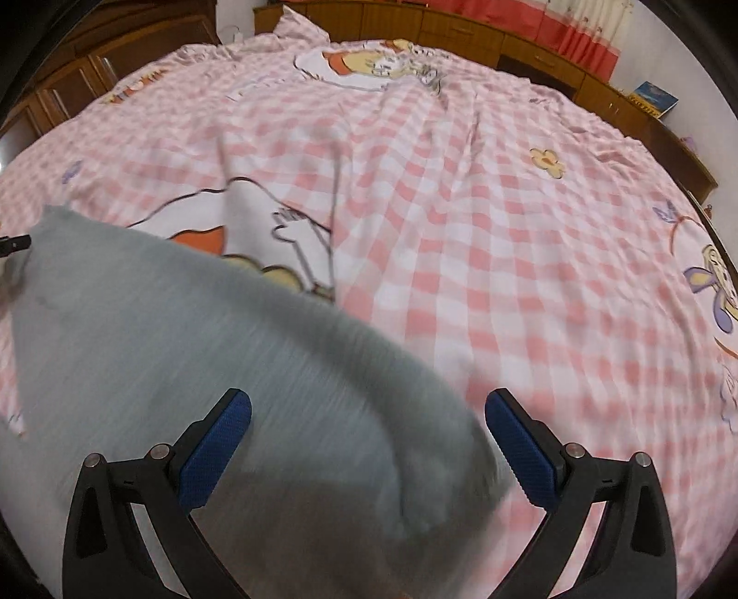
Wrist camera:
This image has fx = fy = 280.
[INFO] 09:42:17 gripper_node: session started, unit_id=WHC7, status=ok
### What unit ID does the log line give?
The unit ID is WHC7.

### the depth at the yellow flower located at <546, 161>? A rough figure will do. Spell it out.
two hundred fifty-seven millimetres

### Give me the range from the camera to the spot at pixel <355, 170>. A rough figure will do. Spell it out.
one hundred ninety-five millimetres

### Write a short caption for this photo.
Grey fabric lies on a pink and white checked sheet in front of a gripper.

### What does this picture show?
A gripper with blue pads is held over grey cloth on a pink and white checked sheet with cartoon prints, with wooden furniture behind it.

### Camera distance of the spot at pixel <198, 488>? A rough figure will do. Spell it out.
sixty millimetres

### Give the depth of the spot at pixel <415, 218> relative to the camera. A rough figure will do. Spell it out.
one hundred ninety-two millimetres

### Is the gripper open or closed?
The gripper is open.

